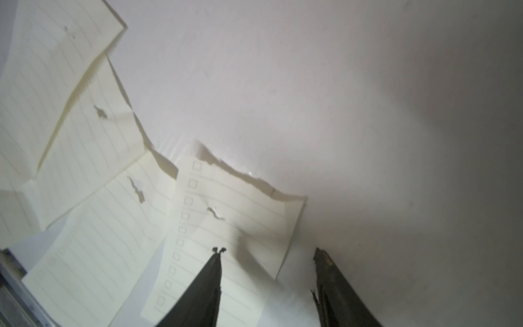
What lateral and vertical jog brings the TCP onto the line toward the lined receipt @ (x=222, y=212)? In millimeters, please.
left: 26 mm, up: 15 mm

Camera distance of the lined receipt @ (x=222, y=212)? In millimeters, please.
approximately 106 mm

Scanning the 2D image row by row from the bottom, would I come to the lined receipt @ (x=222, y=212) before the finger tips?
no

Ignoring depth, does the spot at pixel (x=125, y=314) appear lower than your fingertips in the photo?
yes

